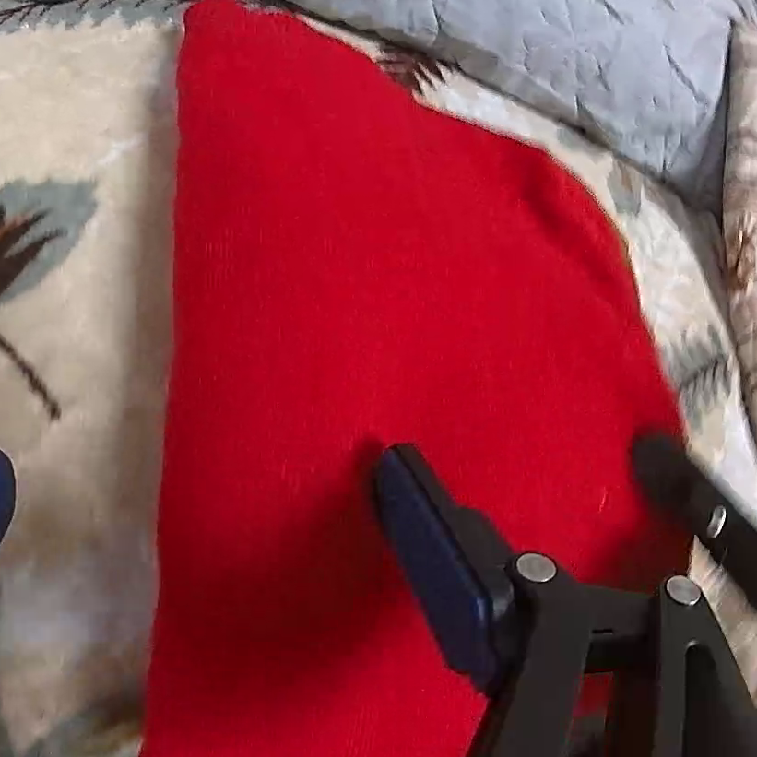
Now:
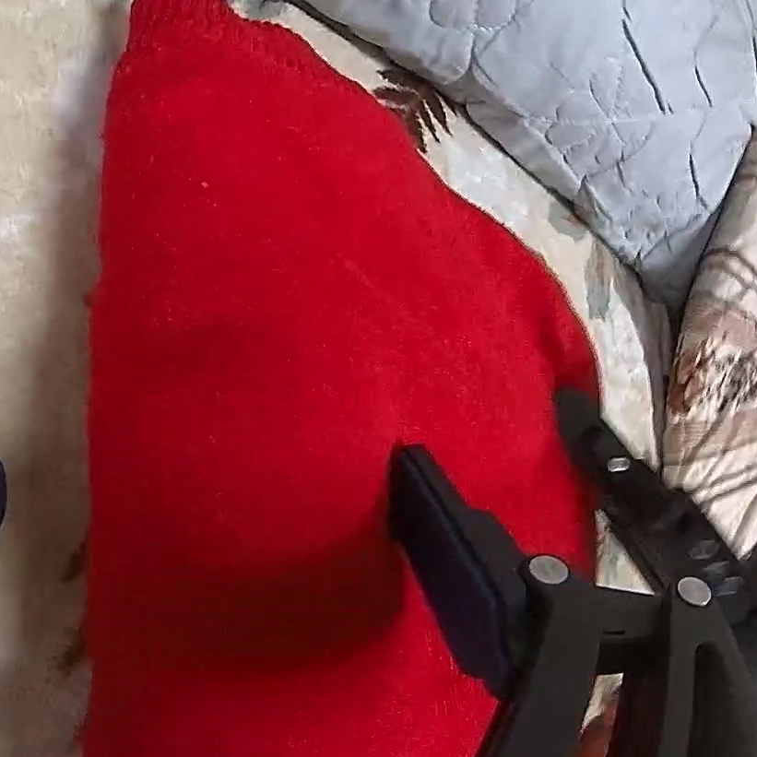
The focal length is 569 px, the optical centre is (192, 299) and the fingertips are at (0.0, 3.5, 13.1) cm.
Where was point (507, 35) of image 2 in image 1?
out of view
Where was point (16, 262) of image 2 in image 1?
[133, 162]
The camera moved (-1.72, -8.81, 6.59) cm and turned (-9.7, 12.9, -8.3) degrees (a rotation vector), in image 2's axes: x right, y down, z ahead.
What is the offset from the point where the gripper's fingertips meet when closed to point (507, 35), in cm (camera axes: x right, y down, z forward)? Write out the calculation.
Same point in image 1: out of view, so can't triangulate
Depth ≈ 20.1 cm
Right of the camera ≈ 13.7 cm
Down from the camera ≈ -11.5 cm
Offset = (right, down, depth) - fingertips = (13.7, -11.5, 20.1) - (0.0, 3.5, 13.1) = (13.7, -15.0, 7.0) cm
Is that point where the fingertips would close? no
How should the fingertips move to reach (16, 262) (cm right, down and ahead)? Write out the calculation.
Same point in image 1: (133, 162)
Lens distortion: small
Without the rotation = (133, 162) rotated by (9.7, -12.9, 8.3) degrees = (21, 27)
Shift in y = 27 - 262 = -235 px
Pixels from centre = 27 - 299 = -272 px
Depth = (focal length × move down - pixels from centre × move ahead) / shift = (569 × (-8.81) - (-272) × 6.59) / (-235) = (-5012.89 - (-1792.48)) / (-235) = -3220.41 / (-235) = 13.7 cm
Right of the camera ≈ -4.4 cm
Down from the camera ≈ -0.9 cm
Offset = (right, down, depth) - fingertips = (-4.4, -0.9, 13.7) - (0.0, 3.5, 13.1) = (-4.4, -4.4, 0.6) cm
Is that point where the fingertips would close? no
